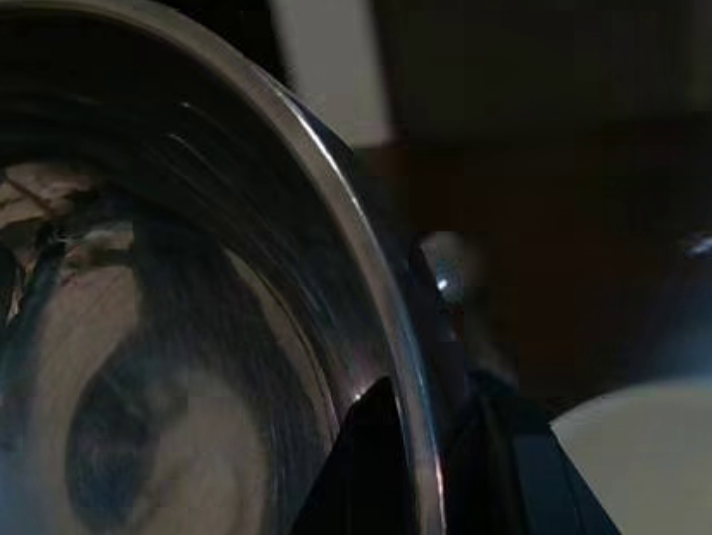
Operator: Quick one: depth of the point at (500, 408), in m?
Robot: 0.08 m.
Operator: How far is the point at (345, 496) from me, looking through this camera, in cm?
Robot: 7 cm.
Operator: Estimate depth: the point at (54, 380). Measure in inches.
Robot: 6 in.
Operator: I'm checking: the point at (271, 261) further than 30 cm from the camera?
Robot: No.
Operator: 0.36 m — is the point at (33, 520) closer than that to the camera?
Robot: Yes.
